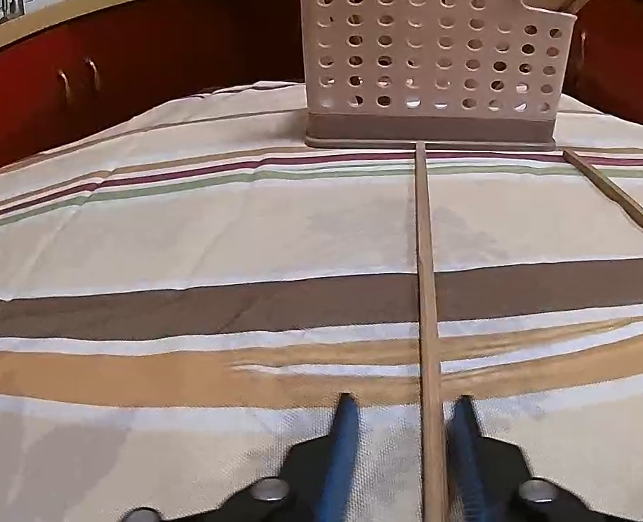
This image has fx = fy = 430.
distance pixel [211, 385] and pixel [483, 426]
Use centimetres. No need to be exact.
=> 9 centimetres
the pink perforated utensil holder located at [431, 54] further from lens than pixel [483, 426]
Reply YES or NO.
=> YES
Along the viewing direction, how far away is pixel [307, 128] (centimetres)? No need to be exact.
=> 31 centimetres
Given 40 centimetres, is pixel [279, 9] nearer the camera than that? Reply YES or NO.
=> NO
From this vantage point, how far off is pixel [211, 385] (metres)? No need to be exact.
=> 0.14 metres
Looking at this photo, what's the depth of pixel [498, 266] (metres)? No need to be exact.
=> 0.18 metres
